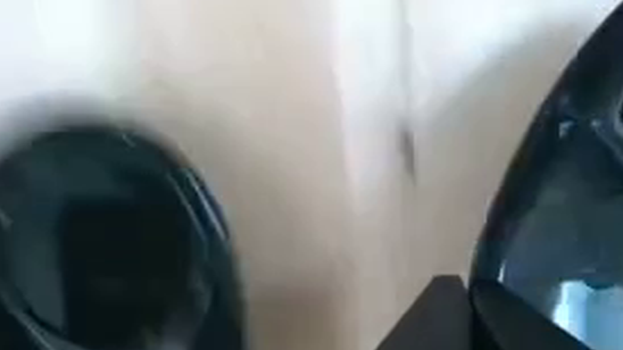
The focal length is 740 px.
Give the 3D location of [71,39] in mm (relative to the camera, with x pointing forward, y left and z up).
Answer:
(149, 46, 26)

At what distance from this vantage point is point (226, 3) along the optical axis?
0.149 meters

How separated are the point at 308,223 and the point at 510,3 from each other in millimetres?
61

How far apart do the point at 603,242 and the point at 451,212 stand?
1.53 inches

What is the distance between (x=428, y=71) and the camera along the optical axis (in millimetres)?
149

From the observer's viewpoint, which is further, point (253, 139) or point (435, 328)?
point (253, 139)

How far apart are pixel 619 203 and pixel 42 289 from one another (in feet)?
0.331

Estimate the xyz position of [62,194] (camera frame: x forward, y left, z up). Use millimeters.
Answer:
(140, 44, -4)

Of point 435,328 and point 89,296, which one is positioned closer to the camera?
point 435,328

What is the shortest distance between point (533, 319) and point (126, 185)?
8.3 cm

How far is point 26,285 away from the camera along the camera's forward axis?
5.39 inches

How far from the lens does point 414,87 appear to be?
150mm

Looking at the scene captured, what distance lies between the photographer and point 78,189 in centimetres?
14.1

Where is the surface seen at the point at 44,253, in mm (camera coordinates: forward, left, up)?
(138, 47, -14)

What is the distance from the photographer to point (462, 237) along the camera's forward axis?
0.492 ft

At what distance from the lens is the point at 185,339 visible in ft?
0.453

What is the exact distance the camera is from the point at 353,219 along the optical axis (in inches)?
5.90

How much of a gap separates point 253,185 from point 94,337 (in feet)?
0.132

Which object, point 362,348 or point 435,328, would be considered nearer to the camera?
point 435,328

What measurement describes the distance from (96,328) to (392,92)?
0.233 ft

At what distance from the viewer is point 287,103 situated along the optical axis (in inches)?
5.89
